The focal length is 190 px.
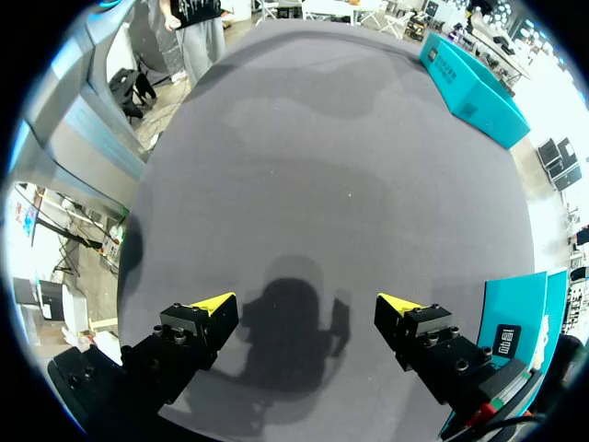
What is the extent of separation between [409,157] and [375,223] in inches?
5.58

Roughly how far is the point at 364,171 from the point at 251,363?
30.3 cm

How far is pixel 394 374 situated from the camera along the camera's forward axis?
19.2cm

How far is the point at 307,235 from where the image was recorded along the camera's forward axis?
0.24m

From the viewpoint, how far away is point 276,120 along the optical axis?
0.930ft

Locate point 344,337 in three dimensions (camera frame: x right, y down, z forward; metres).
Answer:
(0.046, 0.136, 0.207)

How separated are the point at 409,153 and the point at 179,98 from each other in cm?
210.5

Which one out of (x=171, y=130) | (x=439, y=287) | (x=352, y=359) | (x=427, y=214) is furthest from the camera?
(x=171, y=130)

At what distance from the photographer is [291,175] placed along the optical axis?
0.844 ft

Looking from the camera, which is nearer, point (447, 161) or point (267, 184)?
point (267, 184)

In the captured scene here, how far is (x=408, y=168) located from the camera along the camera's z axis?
272mm

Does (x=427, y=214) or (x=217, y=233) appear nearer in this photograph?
(x=217, y=233)

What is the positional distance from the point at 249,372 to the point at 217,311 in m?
0.19

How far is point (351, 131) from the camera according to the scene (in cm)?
28.4

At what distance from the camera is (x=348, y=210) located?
248mm

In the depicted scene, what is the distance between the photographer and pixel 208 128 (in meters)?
0.28

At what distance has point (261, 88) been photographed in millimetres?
307

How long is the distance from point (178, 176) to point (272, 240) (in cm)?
19.0

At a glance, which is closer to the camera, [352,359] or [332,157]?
[352,359]

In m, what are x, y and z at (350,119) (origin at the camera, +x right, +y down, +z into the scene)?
(0.074, -0.185, 0.291)

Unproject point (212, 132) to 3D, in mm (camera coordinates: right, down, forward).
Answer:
(-162, -161, 274)

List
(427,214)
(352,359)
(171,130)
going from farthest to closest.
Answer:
(171,130)
(427,214)
(352,359)

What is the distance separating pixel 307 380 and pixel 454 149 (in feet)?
1.59
